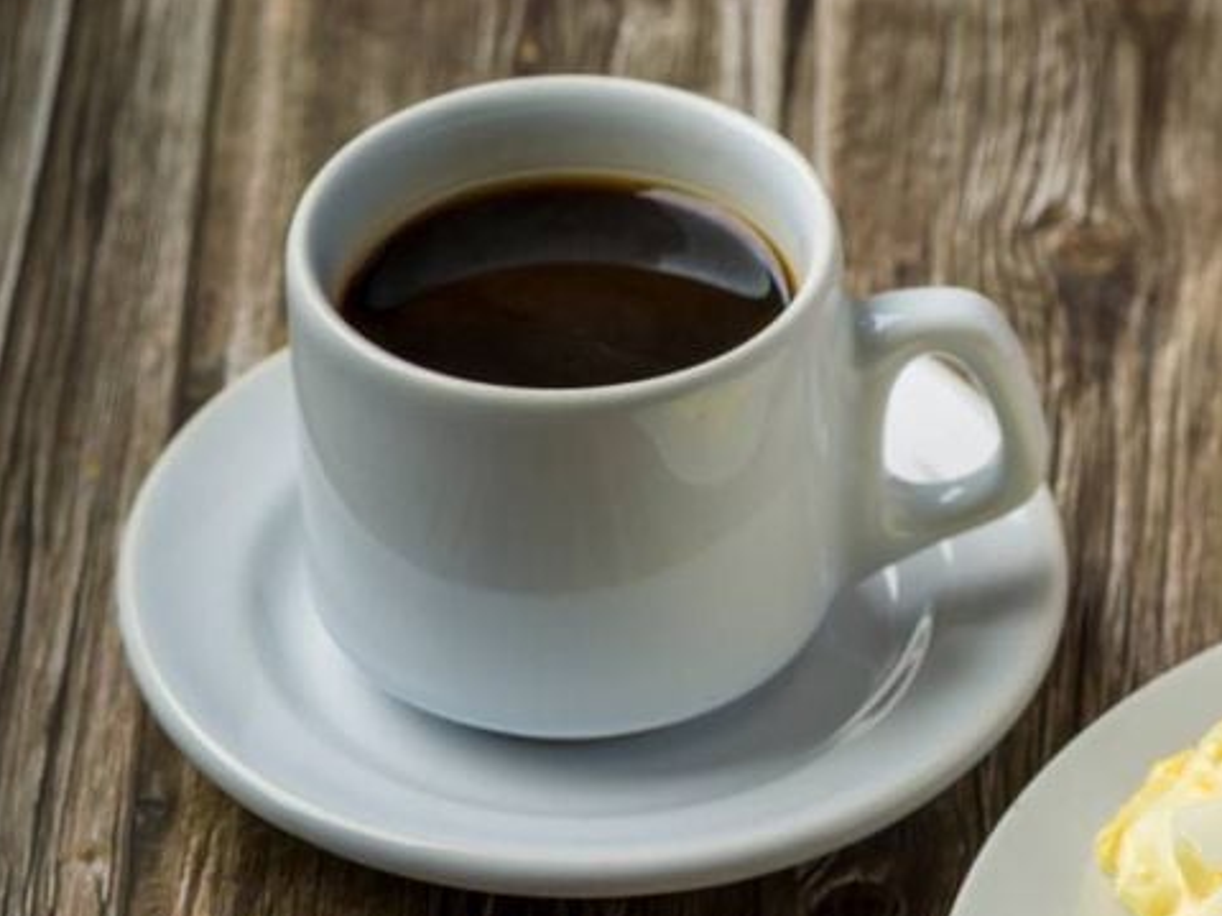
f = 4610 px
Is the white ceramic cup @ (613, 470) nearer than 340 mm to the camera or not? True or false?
False.

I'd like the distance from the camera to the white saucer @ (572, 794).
Its depth is about 664 mm.

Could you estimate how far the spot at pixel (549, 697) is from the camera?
Roughly 657 mm.

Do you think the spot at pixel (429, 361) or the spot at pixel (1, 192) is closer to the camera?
The spot at pixel (429, 361) is nearer the lens.

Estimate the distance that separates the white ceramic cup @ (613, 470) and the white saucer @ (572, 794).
Roughly 55 mm in a straight line.

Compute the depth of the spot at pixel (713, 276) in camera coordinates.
Roughly 662 mm.

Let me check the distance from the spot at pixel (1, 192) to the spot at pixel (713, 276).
Roughly 183 mm in a straight line.

